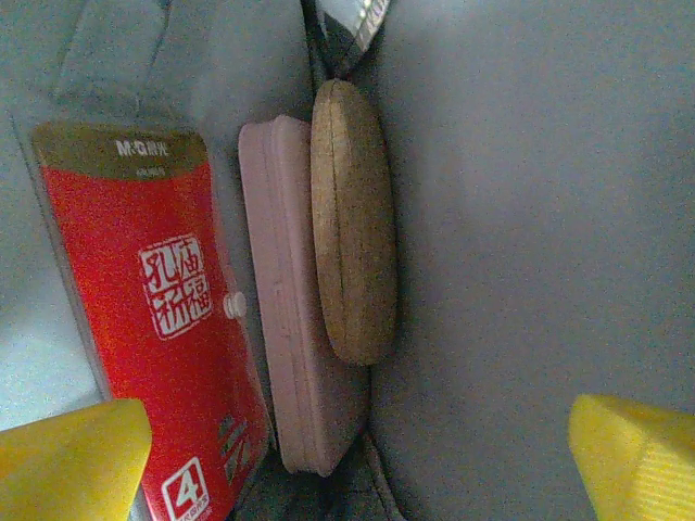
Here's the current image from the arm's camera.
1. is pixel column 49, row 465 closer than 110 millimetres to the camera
Yes.
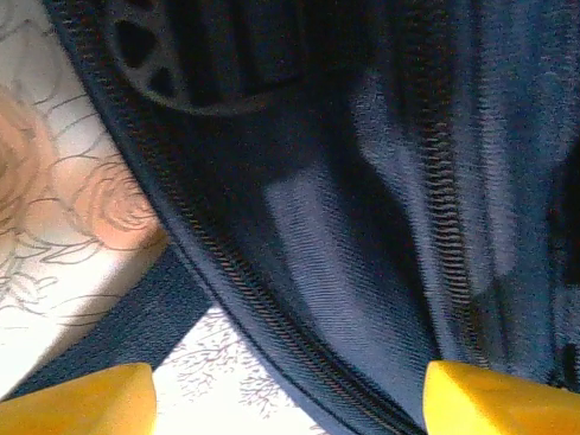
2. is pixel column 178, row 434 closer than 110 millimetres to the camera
No.
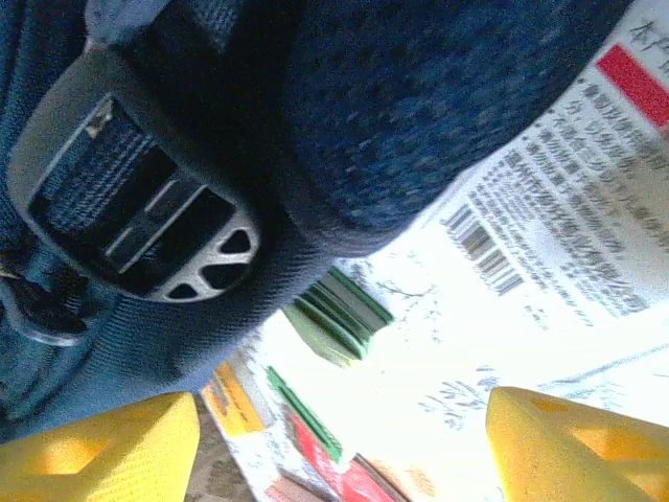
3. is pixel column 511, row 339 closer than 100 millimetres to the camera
No.
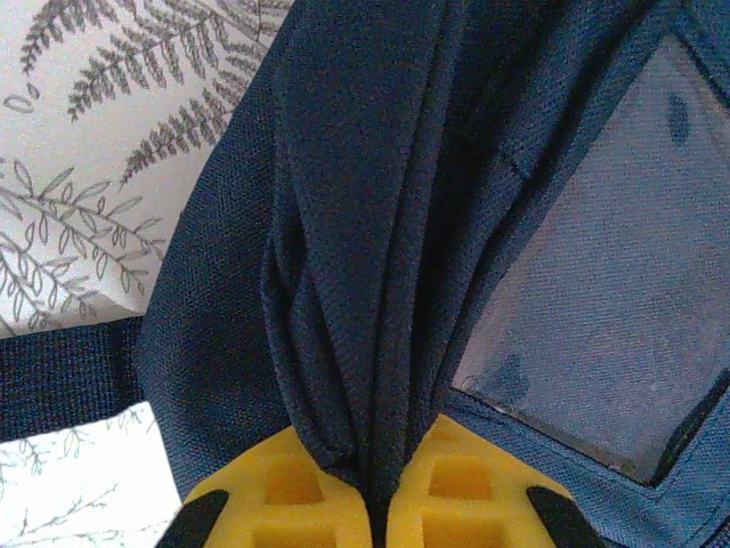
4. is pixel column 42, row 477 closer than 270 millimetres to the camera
Yes.
